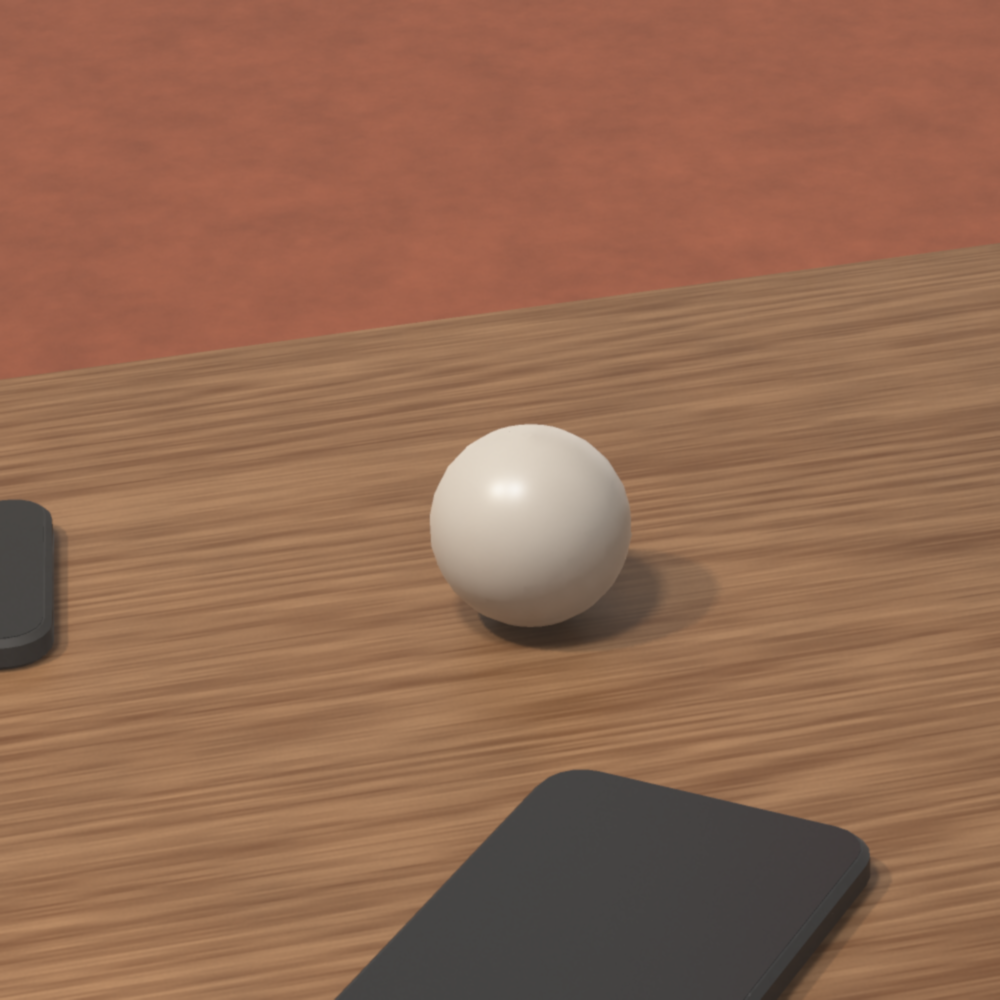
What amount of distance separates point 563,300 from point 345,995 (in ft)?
8.335

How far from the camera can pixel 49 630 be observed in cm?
95.2

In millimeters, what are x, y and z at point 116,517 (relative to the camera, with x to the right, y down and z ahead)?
(-96, 4, 1015)

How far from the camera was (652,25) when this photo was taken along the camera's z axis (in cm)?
388.2

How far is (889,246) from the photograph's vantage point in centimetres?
340.3

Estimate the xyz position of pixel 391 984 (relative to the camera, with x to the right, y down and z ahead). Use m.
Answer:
(-0.022, 0.097, 0.813)

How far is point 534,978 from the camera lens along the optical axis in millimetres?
812

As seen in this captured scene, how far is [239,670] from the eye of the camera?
3.098 ft

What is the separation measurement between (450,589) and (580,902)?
0.505 feet

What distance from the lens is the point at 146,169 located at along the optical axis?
11.879 feet

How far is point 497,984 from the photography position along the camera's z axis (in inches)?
31.93

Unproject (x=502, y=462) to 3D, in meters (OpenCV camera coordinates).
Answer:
(0.001, -0.009, 0.934)

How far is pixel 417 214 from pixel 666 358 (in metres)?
2.434

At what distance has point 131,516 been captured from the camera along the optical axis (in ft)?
3.331

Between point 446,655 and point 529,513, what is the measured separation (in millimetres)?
43

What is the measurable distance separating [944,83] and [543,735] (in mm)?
2868

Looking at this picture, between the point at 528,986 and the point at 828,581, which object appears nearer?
the point at 528,986

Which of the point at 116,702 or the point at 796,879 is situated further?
the point at 116,702

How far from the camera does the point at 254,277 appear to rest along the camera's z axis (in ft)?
11.165
